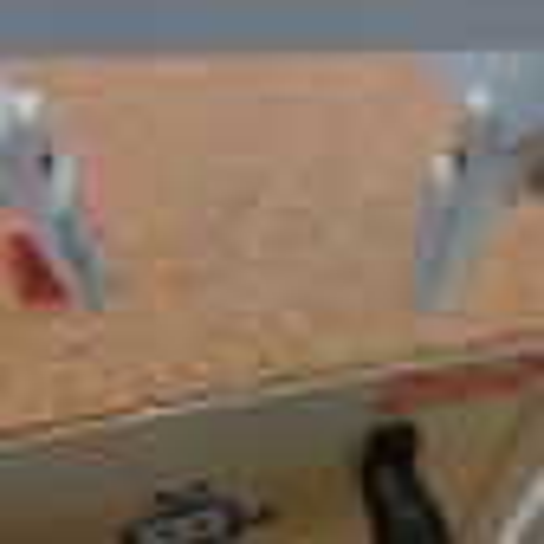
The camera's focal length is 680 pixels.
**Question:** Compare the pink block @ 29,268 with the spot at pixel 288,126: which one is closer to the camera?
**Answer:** The pink block @ 29,268

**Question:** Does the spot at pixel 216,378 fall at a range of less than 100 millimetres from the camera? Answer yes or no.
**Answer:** No

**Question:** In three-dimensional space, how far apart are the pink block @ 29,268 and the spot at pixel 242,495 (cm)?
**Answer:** Roughly 13.7 centimetres

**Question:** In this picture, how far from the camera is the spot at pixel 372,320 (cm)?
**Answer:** Roughly 28.8 centimetres

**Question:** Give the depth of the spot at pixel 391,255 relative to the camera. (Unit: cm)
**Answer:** Roughly 32.0 centimetres

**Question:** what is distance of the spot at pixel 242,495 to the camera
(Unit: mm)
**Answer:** Roughly 308 millimetres

